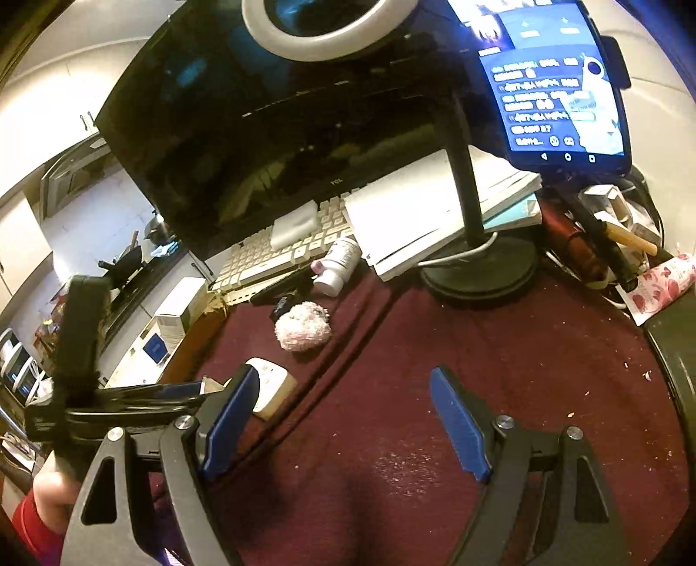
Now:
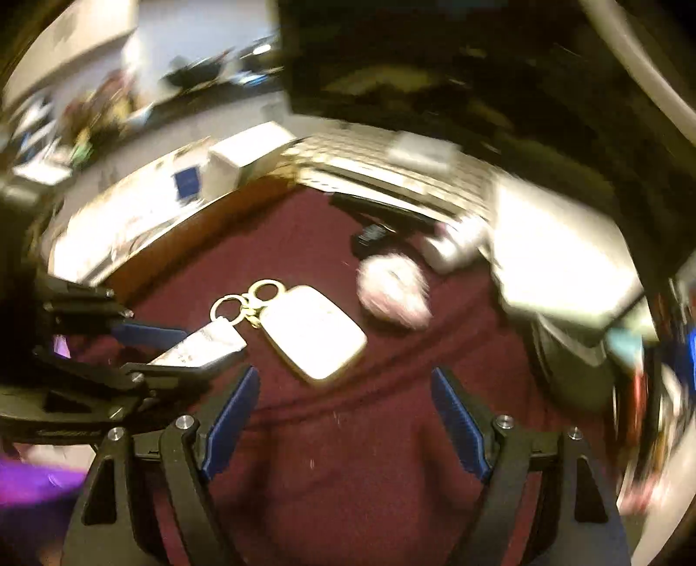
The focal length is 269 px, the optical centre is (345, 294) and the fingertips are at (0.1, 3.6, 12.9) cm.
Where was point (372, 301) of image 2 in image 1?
[286, 342]
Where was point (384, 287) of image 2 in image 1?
[287, 329]
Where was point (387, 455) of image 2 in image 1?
[347, 437]
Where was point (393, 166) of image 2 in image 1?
[280, 250]
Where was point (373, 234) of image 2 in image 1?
[281, 304]
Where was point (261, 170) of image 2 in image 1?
[197, 311]
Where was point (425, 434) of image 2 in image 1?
[370, 409]
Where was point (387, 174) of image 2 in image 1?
[278, 259]
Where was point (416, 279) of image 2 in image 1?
[312, 310]
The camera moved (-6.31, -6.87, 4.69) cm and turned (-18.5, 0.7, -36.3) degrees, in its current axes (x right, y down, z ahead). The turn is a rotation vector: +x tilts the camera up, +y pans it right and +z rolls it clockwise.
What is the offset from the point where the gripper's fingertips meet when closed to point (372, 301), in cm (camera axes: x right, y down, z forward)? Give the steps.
In image 1: (286, 342)
Lens distortion: small
With the camera's turn undone = (286, 342) rotated by (18.5, -0.7, 36.3) degrees = (292, 214)
Shift in y = 214 - 301 = -87 px
Pixels from centre = 214 - 294 = -80 px
Depth = (focal length × move down - pixels from centre × move ahead) / shift = (269 × (-6.87) - (-80) × 4.69) / (-87) = (-1848.03 - (-375.2)) / (-87) = -1472.83 / (-87) = 16.9 cm
Right of the camera = (x - centre x) × depth / focal length = (372 - 345) × 16.9 / 269 = 1.7 cm
Down from the camera = (y - centre y) × depth / focal length = (301 - 294) × 16.9 / 269 = 0.4 cm
From the fingertips = (right, down, depth) - fingertips = (1.7, 0.4, 16.9) - (0.1, 3.6, 12.9) = (1.6, -3.2, 4.0) cm
Would closing now pinch that exact spot? no
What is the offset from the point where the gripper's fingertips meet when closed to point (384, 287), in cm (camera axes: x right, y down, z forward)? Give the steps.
In image 1: (287, 329)
Lens distortion: small
With the camera's turn undone = (287, 329) rotated by (18.5, -0.7, 36.3) degrees = (299, 203)
Shift in x = 299 - 384 = -85 px
Pixels from centre = 299 - 345 = -46 px
Depth = (focal length × move right - pixels from centre × move ahead) / shift = (269 × (-6.31) - (-46) × 4.69) / (-85) = (-1697.39 - (-215.74)) / (-85) = -1481.65 / (-85) = 17.4 cm
Right of the camera = (x - centre x) × depth / focal length = (384 - 345) × 17.4 / 269 = 2.5 cm
Down from the camera = (y - centre y) × depth / focal length = (287 - 294) × 17.4 / 269 = -0.5 cm
From the fingertips = (right, down, depth) - fingertips = (2.5, -0.5, 17.4) - (0.1, 3.6, 12.9) = (2.4, -4.1, 4.5) cm
Would closing now pinch that exact spot? no
